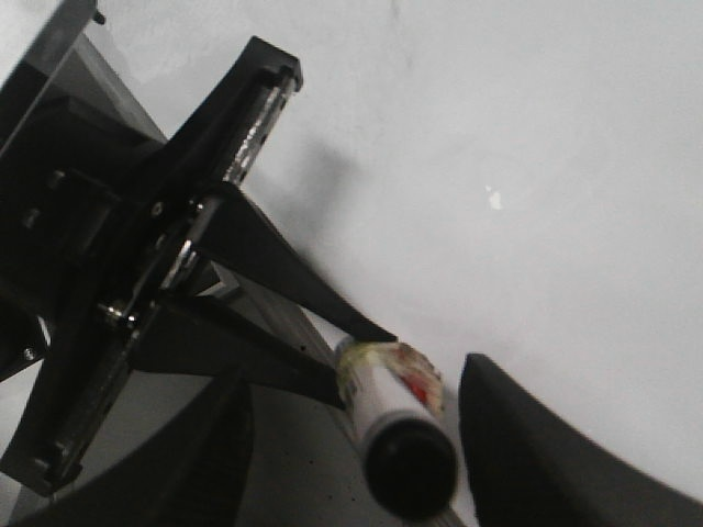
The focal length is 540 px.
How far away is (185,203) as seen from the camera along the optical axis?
0.162 metres

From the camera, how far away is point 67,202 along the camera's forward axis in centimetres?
14.8

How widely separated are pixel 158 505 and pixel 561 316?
0.485 ft

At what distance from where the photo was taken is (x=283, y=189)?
0.285 m

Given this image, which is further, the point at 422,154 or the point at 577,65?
the point at 422,154

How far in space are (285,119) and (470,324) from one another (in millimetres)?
155

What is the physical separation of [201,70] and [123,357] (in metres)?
0.248

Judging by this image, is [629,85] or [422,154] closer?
[629,85]

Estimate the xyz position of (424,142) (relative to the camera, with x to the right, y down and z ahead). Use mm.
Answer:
(29, -46, 224)

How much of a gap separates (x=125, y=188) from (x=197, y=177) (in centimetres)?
2.1

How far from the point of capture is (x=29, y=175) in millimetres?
151

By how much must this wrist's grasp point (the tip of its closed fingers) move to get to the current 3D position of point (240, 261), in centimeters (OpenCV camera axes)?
(-3.6, -2.9, 4.5)

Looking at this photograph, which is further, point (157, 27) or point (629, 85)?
point (157, 27)

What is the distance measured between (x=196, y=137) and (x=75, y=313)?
5.9cm

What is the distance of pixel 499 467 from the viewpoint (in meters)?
0.090

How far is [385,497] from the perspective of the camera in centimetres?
9.5

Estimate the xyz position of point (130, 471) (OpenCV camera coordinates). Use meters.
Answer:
(-0.030, 0.029, 0.072)

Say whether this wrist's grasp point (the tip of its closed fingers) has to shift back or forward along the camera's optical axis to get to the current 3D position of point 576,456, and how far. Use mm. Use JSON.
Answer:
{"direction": "back", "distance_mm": 42}

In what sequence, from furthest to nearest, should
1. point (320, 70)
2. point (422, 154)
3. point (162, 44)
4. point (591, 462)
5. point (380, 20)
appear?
point (162, 44)
point (320, 70)
point (380, 20)
point (422, 154)
point (591, 462)

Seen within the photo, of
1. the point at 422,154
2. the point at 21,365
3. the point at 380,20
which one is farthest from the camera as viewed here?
the point at 380,20

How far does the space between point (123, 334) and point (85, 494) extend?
9.5 centimetres

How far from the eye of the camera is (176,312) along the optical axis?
0.157 m

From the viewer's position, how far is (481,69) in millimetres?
208

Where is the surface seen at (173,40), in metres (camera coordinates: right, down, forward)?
(-0.132, -0.153, 0.392)

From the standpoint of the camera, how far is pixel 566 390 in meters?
0.177

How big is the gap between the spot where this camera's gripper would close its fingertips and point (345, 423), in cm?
13.3

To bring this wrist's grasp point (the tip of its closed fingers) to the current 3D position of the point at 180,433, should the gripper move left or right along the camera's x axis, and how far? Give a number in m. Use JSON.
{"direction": "left", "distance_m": 0.027}
